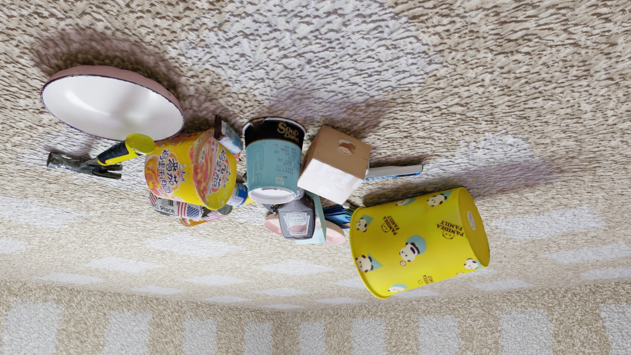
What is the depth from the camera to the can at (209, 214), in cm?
109.1
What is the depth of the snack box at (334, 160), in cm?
77.7
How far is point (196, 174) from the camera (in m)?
0.72
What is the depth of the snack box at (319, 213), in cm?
105.1
